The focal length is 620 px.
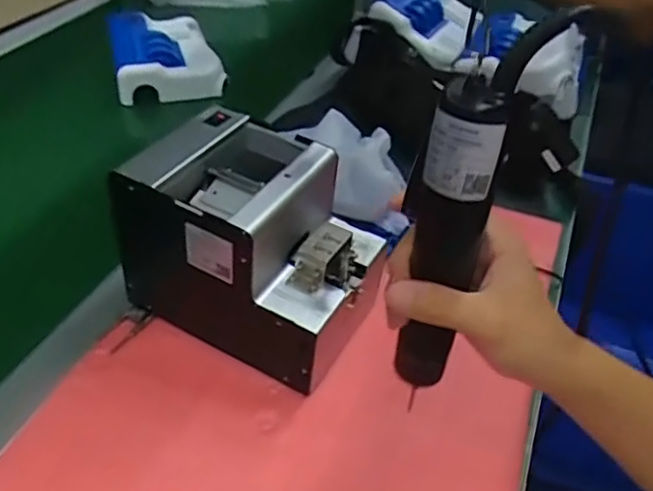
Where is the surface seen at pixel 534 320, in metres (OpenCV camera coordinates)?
(0.116, 0.042, 0.347)

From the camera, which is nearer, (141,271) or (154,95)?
(141,271)

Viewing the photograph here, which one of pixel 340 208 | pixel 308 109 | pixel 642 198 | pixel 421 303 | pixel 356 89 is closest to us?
pixel 421 303

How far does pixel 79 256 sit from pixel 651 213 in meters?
0.909

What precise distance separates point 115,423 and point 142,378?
39 mm

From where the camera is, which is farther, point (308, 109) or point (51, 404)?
point (308, 109)

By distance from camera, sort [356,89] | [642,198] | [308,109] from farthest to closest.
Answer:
[642,198] → [356,89] → [308,109]

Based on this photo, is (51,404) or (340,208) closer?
(51,404)

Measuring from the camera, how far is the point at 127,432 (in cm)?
44.7

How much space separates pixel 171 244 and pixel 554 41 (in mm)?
703

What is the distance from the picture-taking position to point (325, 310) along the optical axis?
45.4 cm

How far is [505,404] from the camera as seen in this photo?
49.6cm

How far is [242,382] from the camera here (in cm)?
49.1

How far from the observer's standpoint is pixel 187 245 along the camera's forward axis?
442 millimetres

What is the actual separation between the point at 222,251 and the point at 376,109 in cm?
53.8

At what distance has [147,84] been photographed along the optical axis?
2.538ft

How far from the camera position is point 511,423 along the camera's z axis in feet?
1.619

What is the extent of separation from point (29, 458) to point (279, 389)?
0.183 metres

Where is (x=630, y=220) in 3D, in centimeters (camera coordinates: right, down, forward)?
(51.5, -4.2, 105.5)

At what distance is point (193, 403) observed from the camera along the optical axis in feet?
1.507

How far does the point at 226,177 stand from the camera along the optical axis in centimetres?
47.6

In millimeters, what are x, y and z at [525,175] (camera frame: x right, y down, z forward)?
(237, -84, 744)

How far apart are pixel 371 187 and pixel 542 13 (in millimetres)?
549
